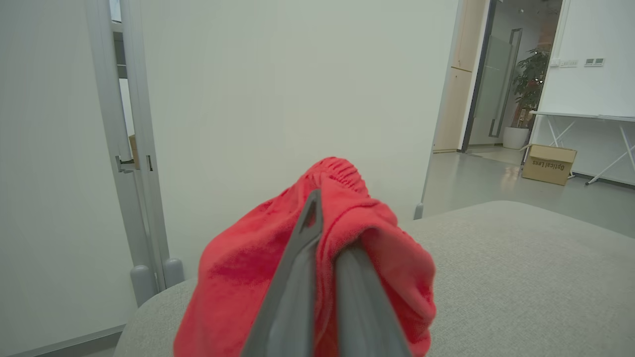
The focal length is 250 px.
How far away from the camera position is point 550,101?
2.62m

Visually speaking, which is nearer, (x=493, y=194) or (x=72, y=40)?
(x=72, y=40)

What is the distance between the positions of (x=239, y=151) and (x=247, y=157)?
0.03 meters

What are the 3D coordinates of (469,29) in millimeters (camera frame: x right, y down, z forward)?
(2078, -2028, 3201)

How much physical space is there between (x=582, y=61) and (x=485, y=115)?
1.51 metres

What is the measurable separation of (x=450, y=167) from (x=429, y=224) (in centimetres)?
260.7

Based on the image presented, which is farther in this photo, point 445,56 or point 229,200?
point 445,56

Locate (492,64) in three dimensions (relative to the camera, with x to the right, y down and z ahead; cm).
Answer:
(265.6, -171.2, 355.9)

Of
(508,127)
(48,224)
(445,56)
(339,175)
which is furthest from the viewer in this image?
(508,127)

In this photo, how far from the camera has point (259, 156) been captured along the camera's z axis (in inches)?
25.60

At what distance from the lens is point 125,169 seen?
20.24 inches

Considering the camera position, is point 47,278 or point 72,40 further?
point 47,278

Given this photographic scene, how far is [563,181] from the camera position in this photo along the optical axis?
232.0 centimetres

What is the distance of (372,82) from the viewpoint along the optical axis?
76.2 cm

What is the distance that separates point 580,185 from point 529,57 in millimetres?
2423

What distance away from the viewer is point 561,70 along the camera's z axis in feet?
8.18

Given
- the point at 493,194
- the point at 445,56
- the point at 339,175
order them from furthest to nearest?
1. the point at 493,194
2. the point at 445,56
3. the point at 339,175

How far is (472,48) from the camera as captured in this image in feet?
10.98

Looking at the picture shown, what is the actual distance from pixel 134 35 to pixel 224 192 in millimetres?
379

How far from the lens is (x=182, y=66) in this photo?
51.1cm

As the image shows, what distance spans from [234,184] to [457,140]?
400.4 cm

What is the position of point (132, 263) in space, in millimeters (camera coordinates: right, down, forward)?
(-439, 203, 569)

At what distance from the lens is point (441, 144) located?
356.9 cm
